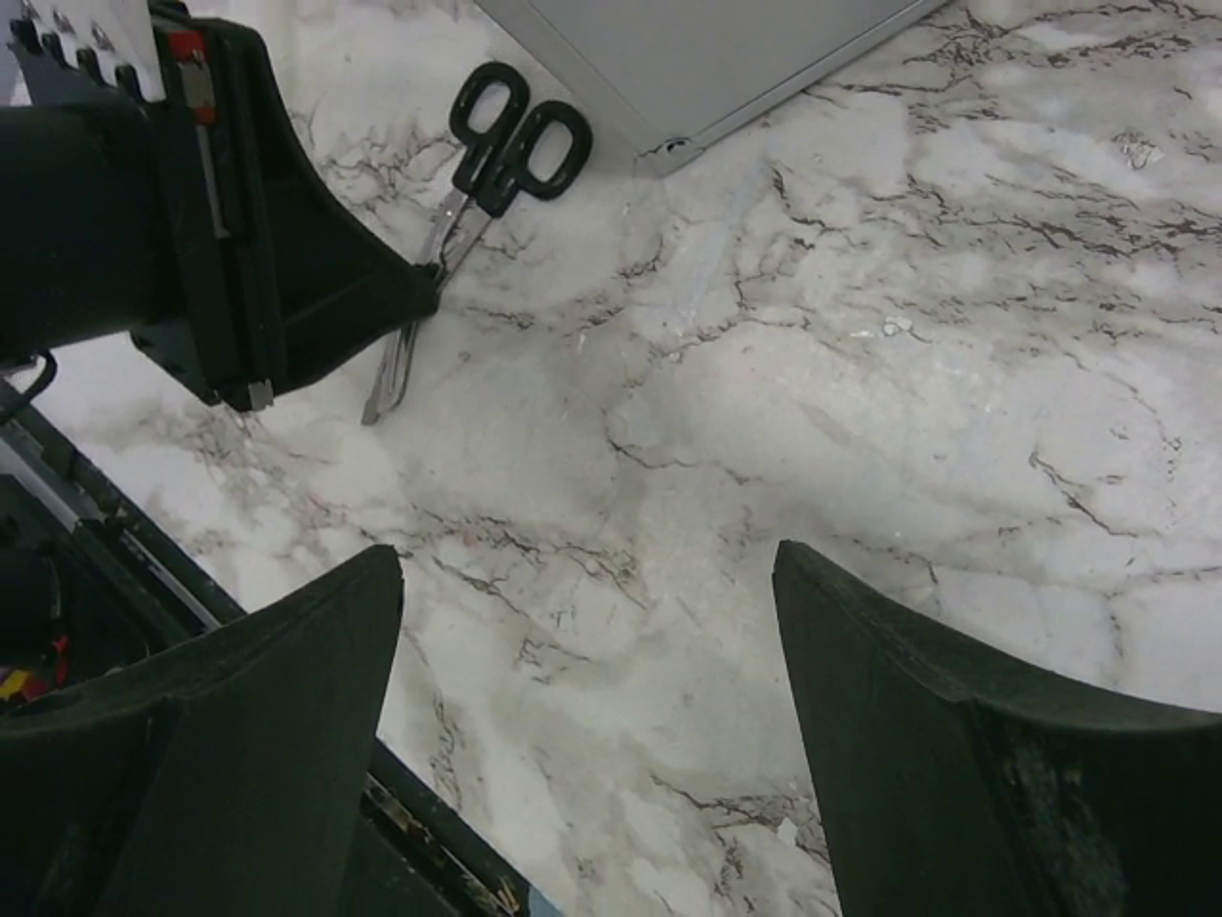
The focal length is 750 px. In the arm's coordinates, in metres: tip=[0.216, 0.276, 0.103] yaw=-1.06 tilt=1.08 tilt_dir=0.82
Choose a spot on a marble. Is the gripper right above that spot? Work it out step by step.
Marble: at (902, 335)
Where the gripper would land: (739, 559)
Gap right in the picture ≈ 0.050 m
Gap up in the picture ≈ 0.061 m
Picture right, in the arm's axes = (cos(yaw), sin(yaw)) = (cos(-1.06), sin(-1.06)) = (0.489, -0.872)
Picture up, in the arm's axes = (-sin(yaw), cos(yaw)) = (0.872, 0.489)
Move = gap right * picture right + gap up * picture up = 0.050 * (0.489, -0.872) + 0.061 * (0.872, 0.489) = (0.078, -0.014) m
Goal = tip + move = (0.216, 0.276) + (0.078, -0.014) = (0.294, 0.262) m
Distance to move = sqrt(0.078^2 + (-0.014)^2) = 0.079 m
Lined up (within 0.02 m)? 0.079 >= 0.02, so no
